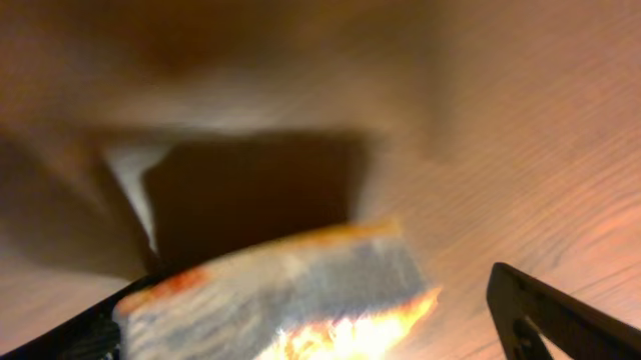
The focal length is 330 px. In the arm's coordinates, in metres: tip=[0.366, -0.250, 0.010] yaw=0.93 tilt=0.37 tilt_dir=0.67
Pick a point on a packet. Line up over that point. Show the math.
Packet: pixel (290, 290)
Spot straight below the gripper: (316, 297)
Error right in the image: about -0.006 m
Error up in the image: about 0.002 m
Image right, in the arm's axes = (cos(yaw), sin(yaw)) = (cos(0.93), sin(0.93)) = (0.598, 0.802)
Image up, in the arm's axes = (-sin(yaw), cos(yaw)) = (-0.802, 0.598)
Move = error right * image right + error up * image up = -0.006 * (0.598, 0.802) + 0.002 * (-0.802, 0.598) = (-0.005, -0.004) m
New position = tip + move = (0.366, -0.250) + (-0.005, -0.004) = (0.361, -0.254) m
Length of the move = sqrt((-0.005)^2 + (-0.004)^2) = 0.006 m
Lined up before the move (within 0.02 m)? 0.006 < 0.02, so yes
